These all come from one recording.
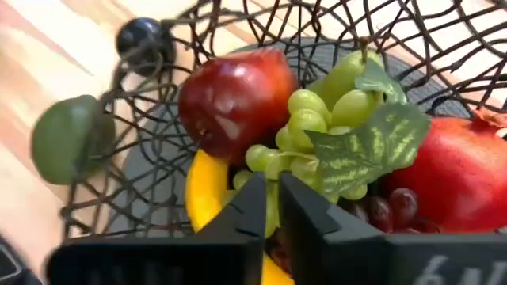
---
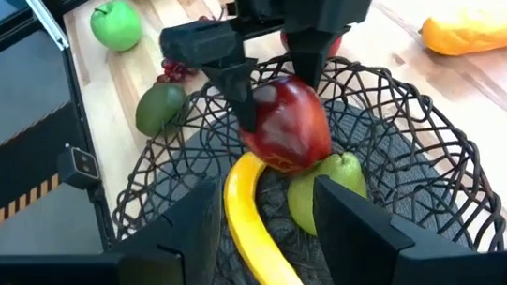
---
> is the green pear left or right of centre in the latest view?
right
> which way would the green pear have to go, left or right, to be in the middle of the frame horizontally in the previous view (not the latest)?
right
